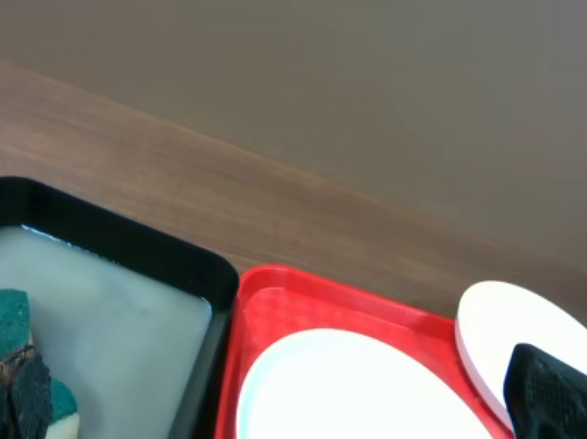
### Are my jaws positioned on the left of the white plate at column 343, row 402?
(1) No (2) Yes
(2)

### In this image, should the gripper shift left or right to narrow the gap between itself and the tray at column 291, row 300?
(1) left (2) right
(2)

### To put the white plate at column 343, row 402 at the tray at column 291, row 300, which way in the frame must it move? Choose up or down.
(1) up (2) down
(1)

